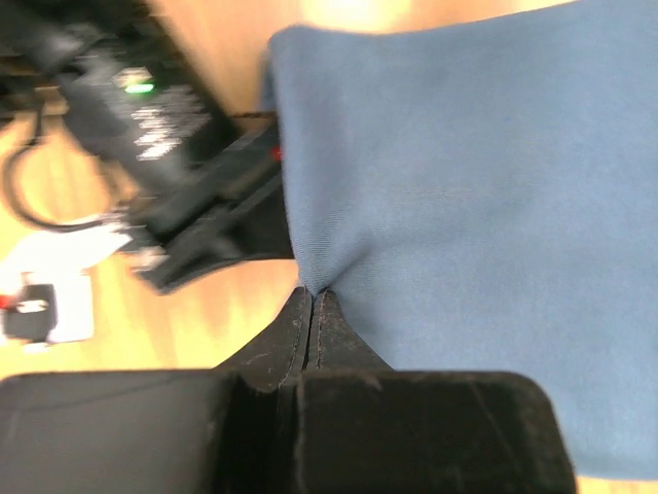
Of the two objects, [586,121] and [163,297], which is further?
[163,297]

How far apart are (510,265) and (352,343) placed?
12.7 cm

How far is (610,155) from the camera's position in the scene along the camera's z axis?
182 millimetres

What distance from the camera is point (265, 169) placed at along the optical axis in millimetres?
179

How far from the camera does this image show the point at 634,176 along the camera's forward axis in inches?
7.16

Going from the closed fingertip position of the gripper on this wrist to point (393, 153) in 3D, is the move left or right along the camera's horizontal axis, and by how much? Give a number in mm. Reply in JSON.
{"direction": "right", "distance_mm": 35}

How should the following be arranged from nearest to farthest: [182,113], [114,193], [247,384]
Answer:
[247,384] < [182,113] < [114,193]

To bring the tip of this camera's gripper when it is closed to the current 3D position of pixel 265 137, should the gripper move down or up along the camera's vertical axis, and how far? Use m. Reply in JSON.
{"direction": "up", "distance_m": 0.066}

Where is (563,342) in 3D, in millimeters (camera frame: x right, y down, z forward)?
(111, 43, 191)

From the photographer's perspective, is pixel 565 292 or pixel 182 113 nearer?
pixel 182 113

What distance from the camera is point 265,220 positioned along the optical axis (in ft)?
0.640

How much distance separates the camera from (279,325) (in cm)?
10.4

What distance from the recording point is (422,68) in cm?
19.1

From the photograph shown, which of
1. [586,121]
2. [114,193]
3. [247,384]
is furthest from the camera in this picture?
[114,193]

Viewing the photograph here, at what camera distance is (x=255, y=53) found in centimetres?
25.1

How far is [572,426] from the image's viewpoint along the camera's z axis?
0.194 m

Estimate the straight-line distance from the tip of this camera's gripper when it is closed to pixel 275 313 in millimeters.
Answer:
135

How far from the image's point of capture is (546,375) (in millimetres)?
193

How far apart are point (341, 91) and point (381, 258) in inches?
3.19

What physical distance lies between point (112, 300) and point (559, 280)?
0.302 m

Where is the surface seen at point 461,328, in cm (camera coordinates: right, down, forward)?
(6.2, 3.7, 19.3)

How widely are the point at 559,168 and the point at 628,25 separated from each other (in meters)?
0.069

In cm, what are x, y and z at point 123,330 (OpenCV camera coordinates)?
(-16.2, 6.1, 31.0)

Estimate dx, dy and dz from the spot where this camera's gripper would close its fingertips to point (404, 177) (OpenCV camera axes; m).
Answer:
(0.040, -0.051, 0.038)

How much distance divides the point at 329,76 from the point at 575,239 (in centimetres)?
13.8

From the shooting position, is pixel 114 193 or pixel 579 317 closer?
pixel 579 317
